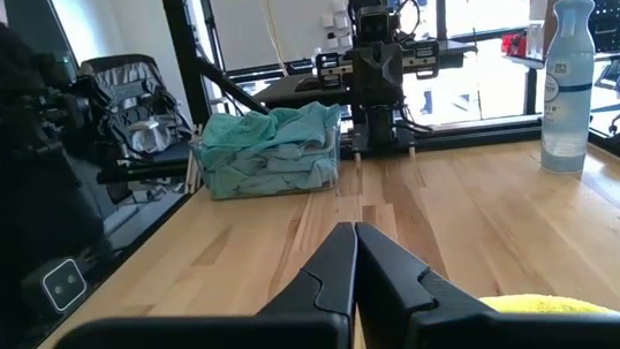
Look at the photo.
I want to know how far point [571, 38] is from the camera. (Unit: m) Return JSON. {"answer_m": 0.483}
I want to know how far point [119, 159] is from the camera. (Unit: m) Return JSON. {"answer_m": 0.895}
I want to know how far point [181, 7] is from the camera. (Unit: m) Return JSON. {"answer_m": 0.726}
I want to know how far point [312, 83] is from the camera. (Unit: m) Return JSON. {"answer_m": 1.386}
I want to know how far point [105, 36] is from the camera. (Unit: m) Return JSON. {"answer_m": 2.913}
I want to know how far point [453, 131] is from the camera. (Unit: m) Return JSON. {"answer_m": 0.770}
